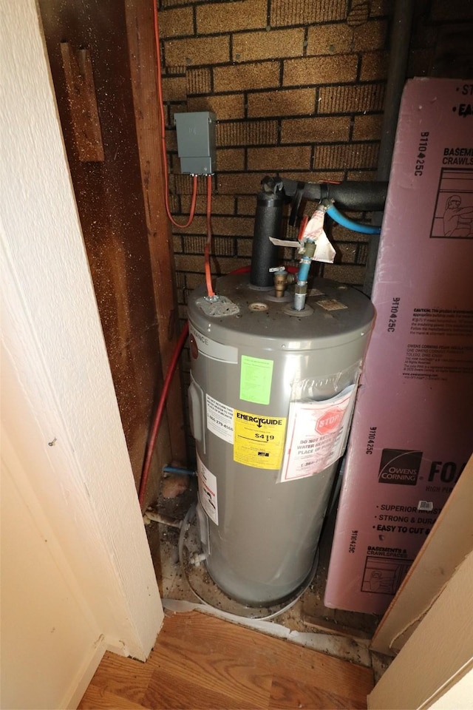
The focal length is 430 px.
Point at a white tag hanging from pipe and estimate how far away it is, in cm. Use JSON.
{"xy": [315, 237], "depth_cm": 94.2}
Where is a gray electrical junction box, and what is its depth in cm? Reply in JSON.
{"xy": [196, 142], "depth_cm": 122.5}
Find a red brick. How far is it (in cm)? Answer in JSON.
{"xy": [320, 70], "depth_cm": 113.2}
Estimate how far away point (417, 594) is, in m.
1.06
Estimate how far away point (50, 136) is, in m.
0.65
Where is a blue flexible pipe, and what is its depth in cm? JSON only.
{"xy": [352, 222], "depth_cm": 103.9}
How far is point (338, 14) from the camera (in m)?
1.07
